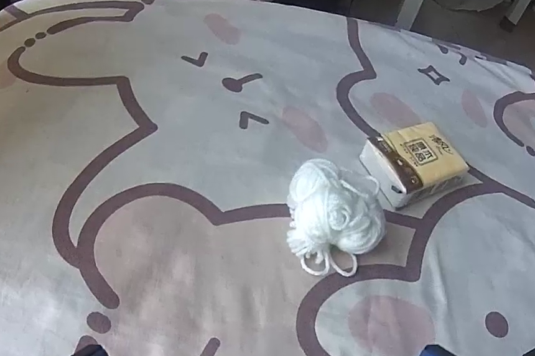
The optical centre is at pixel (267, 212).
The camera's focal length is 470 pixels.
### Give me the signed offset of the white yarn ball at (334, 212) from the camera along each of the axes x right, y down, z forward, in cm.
[4.3, -1.8, 27.7]

